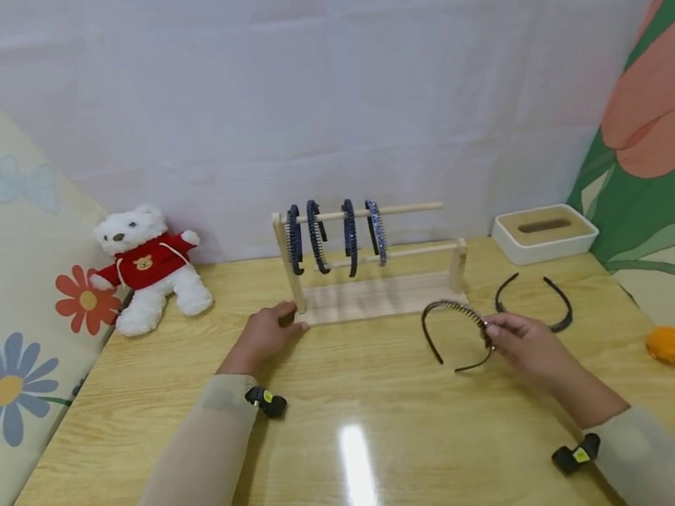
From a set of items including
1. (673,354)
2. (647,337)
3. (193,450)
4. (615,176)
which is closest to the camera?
(193,450)

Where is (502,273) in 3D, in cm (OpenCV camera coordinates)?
(34.5, 4.8, 69.0)

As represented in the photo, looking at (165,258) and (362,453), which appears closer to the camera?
(362,453)

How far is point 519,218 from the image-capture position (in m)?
0.714

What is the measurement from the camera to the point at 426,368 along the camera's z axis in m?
0.565

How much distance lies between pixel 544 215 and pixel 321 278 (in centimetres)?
50.7

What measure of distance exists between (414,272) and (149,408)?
53.4 cm

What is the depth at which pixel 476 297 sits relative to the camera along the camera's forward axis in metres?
0.659

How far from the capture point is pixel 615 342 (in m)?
0.542

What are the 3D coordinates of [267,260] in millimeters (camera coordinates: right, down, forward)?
(-164, 20, 831)

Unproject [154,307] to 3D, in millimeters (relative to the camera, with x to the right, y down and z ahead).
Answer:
(-360, 118, 706)

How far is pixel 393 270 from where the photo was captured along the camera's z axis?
72.5 centimetres

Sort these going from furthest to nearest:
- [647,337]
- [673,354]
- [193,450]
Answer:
[647,337] → [673,354] → [193,450]

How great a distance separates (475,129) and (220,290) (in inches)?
24.67

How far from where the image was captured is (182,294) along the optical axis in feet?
2.282

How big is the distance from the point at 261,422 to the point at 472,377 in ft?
1.102

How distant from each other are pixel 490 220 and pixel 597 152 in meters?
0.245

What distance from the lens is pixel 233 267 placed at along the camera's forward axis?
0.816 meters

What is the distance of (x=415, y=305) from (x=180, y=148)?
0.537 metres

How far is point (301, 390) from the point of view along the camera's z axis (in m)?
0.561

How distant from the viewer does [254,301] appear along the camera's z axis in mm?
731

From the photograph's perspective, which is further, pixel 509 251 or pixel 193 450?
pixel 509 251

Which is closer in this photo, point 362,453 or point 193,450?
point 193,450
